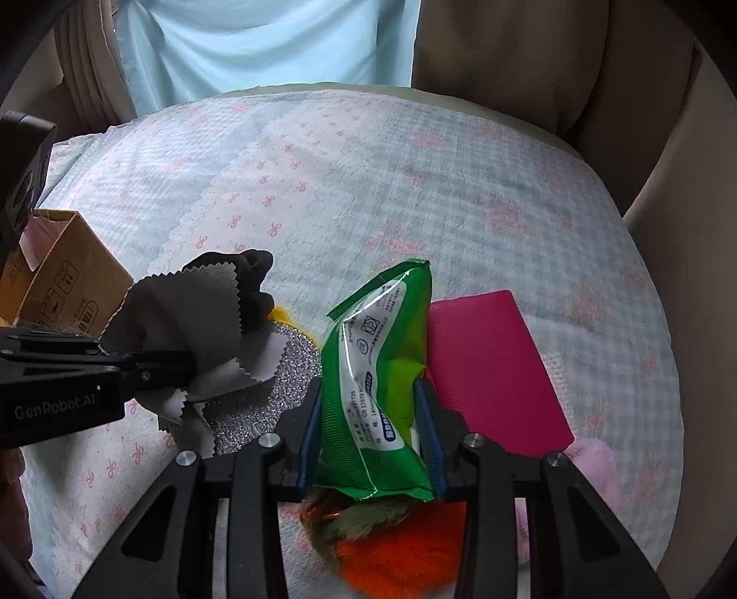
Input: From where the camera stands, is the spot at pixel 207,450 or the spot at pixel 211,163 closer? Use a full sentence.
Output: Checking the spot at pixel 207,450 against the spot at pixel 211,163, the one with less depth is the spot at pixel 207,450.
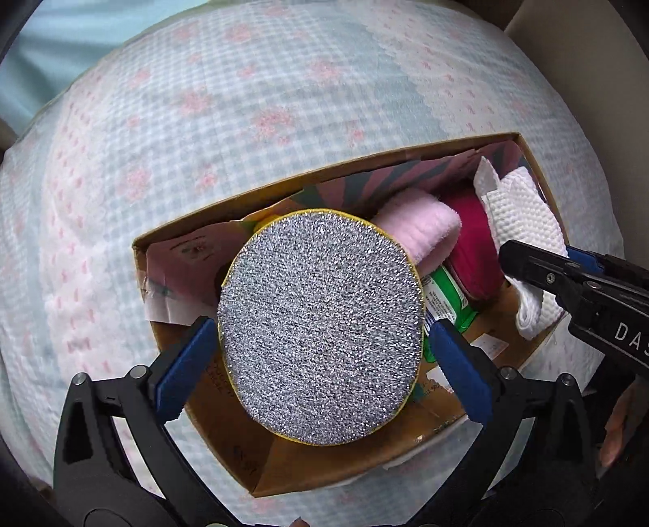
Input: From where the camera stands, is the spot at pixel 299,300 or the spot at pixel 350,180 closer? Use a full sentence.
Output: Checking the spot at pixel 299,300 against the spot at pixel 350,180, the one with less depth is the spot at pixel 299,300.
